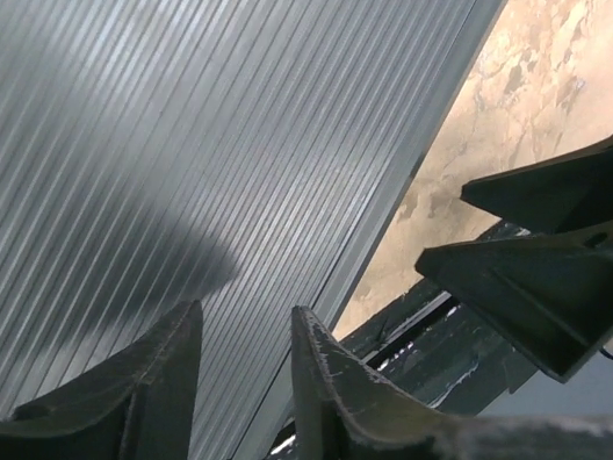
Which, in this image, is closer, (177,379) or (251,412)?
(177,379)

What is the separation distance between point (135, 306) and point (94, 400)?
8.6 centimetres

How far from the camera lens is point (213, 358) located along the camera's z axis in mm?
177

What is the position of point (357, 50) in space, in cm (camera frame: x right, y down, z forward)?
(1.7, -6.2, 17.5)

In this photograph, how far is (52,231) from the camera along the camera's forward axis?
0.14 meters

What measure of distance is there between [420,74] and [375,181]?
4.4 centimetres

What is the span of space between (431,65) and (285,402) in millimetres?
141

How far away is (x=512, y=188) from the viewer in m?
0.29

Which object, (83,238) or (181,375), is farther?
(83,238)

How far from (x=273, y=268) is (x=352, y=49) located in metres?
0.08

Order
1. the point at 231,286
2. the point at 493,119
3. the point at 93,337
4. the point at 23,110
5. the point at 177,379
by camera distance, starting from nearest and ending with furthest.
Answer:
the point at 177,379 → the point at 23,110 → the point at 93,337 → the point at 231,286 → the point at 493,119

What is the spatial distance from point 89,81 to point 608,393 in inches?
23.99

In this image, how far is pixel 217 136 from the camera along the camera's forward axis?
15.7 cm

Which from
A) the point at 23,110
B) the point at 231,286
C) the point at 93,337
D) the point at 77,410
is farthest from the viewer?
the point at 231,286

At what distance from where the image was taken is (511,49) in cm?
35.3

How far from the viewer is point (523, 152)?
1.276ft

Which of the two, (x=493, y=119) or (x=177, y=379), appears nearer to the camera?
(x=177, y=379)

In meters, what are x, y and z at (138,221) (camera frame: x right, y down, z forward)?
(-0.052, -0.003, 0.151)

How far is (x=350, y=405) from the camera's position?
7.5 centimetres

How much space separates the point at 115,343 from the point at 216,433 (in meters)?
0.06

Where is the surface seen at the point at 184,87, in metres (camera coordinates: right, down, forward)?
(-0.037, -0.043, 0.148)

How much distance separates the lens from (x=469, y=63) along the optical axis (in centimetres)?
20.5

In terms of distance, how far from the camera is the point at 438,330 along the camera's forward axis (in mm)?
390
